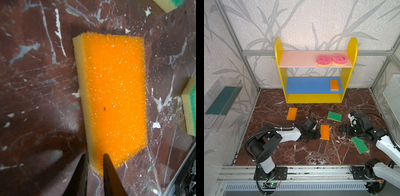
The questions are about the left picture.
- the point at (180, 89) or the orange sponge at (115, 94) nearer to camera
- Pretty sure it's the orange sponge at (115, 94).
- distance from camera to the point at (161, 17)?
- Its depth is about 16.6 cm.
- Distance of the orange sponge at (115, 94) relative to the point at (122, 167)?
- ~10.2 cm
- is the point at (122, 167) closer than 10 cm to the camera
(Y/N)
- N
